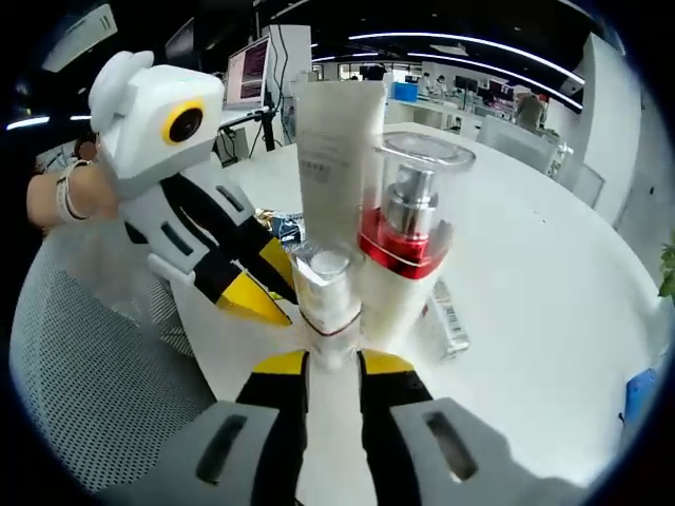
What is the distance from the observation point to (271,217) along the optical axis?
327mm

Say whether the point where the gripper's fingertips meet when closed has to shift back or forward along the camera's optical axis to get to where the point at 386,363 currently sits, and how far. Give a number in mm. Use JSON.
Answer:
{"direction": "back", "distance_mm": 34}

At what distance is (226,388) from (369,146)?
204 millimetres

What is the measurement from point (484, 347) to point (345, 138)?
21.4 cm

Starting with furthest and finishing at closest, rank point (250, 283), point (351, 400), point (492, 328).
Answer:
point (492, 328)
point (351, 400)
point (250, 283)

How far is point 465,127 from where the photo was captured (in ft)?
5.606

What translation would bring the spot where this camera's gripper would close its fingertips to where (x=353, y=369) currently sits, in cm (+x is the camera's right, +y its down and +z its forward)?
(0.4, 4.1, 3.8)

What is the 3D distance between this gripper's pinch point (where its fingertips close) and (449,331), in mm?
87

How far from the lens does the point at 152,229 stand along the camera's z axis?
0.093 meters

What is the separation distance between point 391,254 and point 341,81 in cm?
7.9

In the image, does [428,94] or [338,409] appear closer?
[338,409]

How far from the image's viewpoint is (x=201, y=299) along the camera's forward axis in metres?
0.218

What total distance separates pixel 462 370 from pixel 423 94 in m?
5.922

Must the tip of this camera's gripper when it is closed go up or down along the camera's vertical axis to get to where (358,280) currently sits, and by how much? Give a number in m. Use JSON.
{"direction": "up", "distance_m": 0.043}

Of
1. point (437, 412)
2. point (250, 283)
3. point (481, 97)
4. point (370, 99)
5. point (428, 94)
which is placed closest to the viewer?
point (437, 412)

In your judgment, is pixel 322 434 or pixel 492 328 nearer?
pixel 322 434

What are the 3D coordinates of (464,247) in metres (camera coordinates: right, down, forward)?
(0.177, -0.008, 0.270)

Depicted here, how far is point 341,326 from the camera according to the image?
0.357ft

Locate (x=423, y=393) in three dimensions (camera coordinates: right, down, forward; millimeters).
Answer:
(33, 54, 68)

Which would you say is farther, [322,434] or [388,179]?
[322,434]

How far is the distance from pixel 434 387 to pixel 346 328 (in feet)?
0.362

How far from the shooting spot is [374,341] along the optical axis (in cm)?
13.5

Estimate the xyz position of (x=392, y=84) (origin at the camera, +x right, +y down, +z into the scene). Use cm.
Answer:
(73.3, -216.1, 218.4)

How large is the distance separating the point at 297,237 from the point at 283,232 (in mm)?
27

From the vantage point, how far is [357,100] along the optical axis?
7.6cm

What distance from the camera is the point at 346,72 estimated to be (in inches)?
158.70

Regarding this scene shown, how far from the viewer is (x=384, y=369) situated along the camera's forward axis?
8.8 cm
